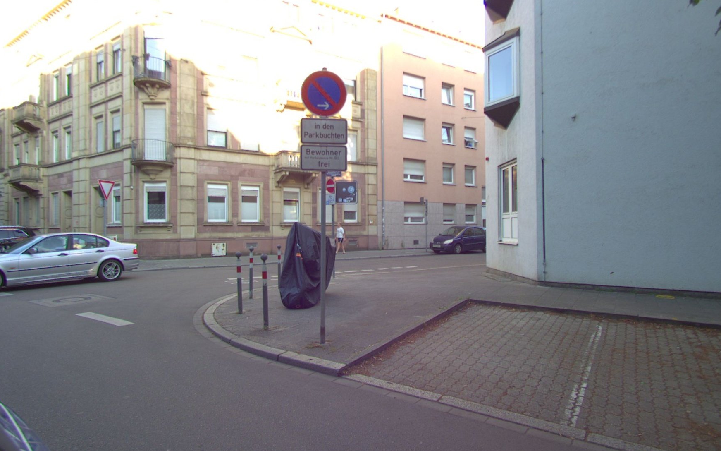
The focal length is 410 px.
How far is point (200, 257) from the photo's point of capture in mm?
19108

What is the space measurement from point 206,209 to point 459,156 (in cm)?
1803

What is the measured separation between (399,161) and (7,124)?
1069 inches

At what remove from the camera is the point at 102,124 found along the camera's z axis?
810 inches

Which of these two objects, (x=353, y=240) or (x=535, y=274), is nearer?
(x=535, y=274)

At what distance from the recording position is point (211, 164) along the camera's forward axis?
19.6 metres

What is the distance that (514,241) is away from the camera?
35.9ft

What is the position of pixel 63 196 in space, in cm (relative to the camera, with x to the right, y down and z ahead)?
(-1697, -160, 2282)

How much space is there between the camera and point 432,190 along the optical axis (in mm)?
27853

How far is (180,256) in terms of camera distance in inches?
731

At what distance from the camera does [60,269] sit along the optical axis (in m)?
10.4

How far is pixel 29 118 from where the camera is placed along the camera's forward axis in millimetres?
23355

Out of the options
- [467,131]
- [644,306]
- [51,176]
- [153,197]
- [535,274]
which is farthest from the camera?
[467,131]

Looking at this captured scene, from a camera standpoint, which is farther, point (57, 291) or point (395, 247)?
point (395, 247)

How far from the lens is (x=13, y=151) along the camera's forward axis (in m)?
27.1

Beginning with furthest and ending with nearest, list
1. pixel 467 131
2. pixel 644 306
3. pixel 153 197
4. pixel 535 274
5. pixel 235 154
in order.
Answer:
1. pixel 467 131
2. pixel 153 197
3. pixel 235 154
4. pixel 535 274
5. pixel 644 306

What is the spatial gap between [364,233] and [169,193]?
11.1 m

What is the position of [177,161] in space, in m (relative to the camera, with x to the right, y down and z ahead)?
(-8.44, -2.89, 18.66)

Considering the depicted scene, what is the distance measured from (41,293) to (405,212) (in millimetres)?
20425

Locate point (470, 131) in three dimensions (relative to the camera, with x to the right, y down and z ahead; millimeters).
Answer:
(8041, -6693, 30568)

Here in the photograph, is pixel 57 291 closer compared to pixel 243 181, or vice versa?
pixel 57 291

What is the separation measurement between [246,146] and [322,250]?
14529 mm

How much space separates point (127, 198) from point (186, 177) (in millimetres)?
2814
